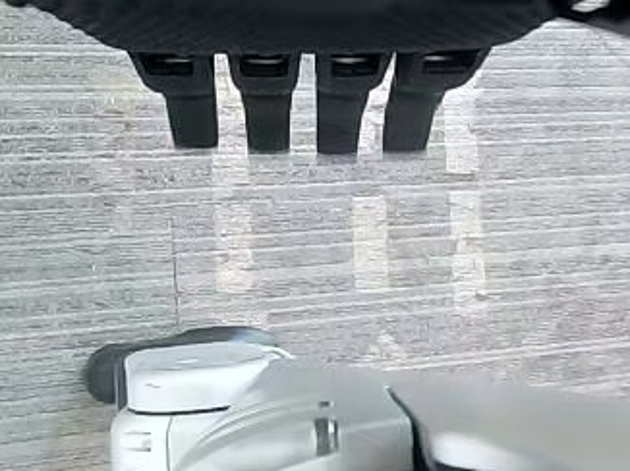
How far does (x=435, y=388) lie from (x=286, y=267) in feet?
1.279

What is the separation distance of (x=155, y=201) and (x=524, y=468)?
55.3cm

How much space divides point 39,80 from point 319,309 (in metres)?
0.371

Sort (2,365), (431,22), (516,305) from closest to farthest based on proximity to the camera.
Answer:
(431,22)
(2,365)
(516,305)

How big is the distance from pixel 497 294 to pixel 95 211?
0.449 metres

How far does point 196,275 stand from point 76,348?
138 mm

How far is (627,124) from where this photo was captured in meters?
0.716

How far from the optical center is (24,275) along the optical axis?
1.822 feet

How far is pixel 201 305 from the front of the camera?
59.7cm

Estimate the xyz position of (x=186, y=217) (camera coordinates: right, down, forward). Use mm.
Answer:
(-134, -19, 592)

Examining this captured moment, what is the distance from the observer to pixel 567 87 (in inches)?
27.07

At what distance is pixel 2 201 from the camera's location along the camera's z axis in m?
0.550

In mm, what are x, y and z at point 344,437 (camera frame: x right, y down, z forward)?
(4, 27, 78)

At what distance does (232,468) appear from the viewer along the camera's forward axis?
0.453ft

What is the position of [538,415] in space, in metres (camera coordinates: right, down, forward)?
(0.071, 0.058, 0.191)

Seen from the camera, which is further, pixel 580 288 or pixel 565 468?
pixel 580 288

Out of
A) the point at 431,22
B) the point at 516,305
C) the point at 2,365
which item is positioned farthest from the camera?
the point at 516,305

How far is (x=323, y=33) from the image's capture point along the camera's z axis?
7.2cm

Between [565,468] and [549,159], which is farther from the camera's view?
[549,159]

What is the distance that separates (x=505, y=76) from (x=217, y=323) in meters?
0.425

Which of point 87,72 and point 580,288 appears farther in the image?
point 580,288

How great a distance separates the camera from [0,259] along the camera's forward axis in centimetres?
55.0

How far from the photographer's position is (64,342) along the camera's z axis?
566mm
